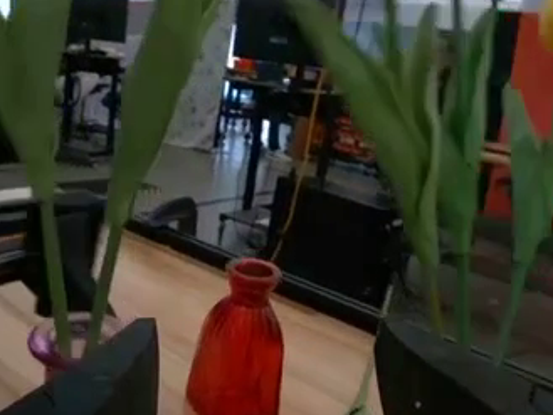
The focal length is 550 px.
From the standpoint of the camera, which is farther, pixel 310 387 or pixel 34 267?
pixel 310 387

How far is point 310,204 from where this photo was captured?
2.496m

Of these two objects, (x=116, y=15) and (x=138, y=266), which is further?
(x=116, y=15)

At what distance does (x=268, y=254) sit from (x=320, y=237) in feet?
1.073

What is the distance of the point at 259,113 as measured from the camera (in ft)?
11.106

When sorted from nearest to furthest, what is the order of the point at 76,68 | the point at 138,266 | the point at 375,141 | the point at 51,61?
the point at 51,61
the point at 375,141
the point at 138,266
the point at 76,68

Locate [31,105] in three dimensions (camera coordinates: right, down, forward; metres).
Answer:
(-0.070, -0.029, 0.151)

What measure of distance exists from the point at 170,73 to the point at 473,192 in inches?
5.78

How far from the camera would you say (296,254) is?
2.557 m

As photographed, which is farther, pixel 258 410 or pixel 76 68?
pixel 76 68

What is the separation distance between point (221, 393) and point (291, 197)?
2.221 metres

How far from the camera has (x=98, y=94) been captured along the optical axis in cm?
487.6

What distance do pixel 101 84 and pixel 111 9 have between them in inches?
26.51

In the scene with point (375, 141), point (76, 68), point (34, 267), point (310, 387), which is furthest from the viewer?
point (76, 68)

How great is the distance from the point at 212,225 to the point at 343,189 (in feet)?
3.966

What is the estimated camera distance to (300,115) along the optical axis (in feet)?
9.815

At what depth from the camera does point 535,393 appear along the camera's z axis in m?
0.076

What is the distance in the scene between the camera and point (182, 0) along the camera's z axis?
164mm

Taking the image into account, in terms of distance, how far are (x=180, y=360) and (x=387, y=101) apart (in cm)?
30.1

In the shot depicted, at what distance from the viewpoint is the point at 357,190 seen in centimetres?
258.9

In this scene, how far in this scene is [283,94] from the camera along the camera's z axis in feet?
10.024

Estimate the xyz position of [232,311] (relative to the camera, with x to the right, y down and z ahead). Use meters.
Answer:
(-0.029, 0.068, 0.352)

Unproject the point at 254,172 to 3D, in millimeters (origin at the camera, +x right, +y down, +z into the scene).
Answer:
(-157, -230, 3663)
